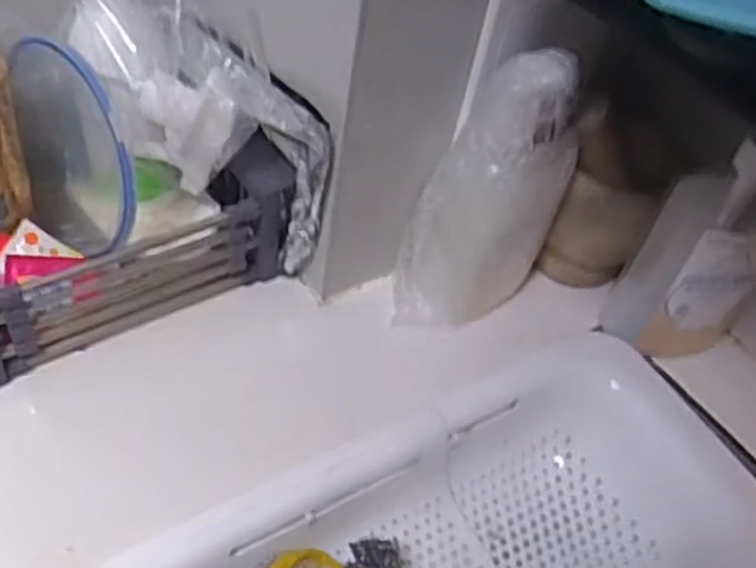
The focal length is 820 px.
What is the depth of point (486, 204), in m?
0.528
